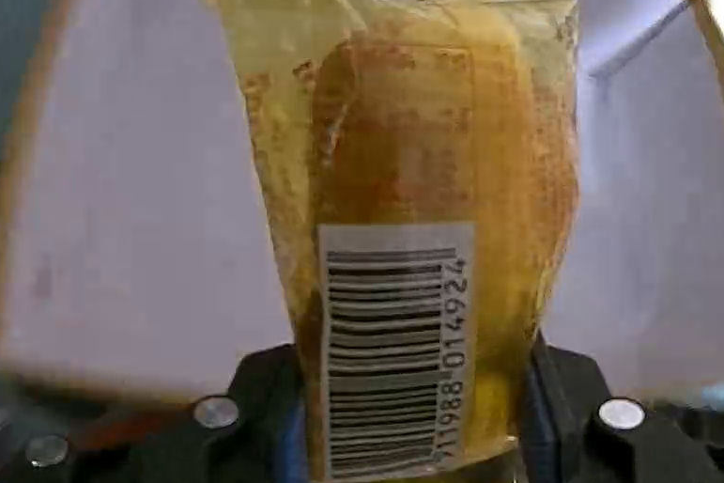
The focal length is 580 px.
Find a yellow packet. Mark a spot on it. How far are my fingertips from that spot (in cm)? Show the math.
Where the fingertips would meet: at (413, 310), depth: about 13.1 cm
Yellow packet: at (413, 135), depth: about 8.4 cm
Ahead = object depth - fingertip depth = 8.4 - 13.1 = -4.7 cm
Right of the fingertips: about 0.0 cm
Down from the fingertips: about -3.8 cm
Total distance = sqrt(ahead^2 + right^2 + down^2) = sqrt((-4.7)^2 + 0.0^2 + (-3.8)^2) = 6.0 cm
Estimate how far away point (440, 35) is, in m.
0.09
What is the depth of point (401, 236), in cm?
8.6
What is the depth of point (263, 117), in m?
0.09
